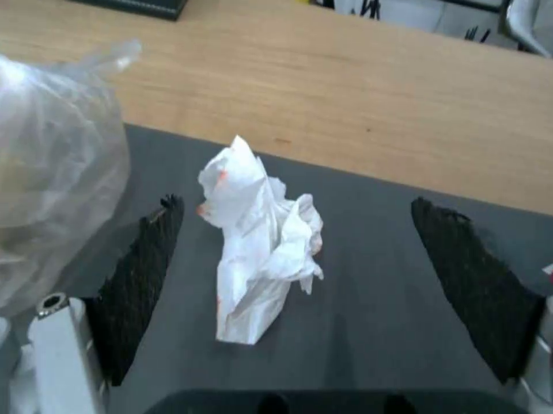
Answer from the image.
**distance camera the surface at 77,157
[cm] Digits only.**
12

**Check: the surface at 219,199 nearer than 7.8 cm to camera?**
No

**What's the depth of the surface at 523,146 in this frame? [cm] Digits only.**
28

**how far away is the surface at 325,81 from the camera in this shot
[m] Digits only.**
0.28

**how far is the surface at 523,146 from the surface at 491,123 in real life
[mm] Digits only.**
33

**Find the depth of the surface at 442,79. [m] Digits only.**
0.33

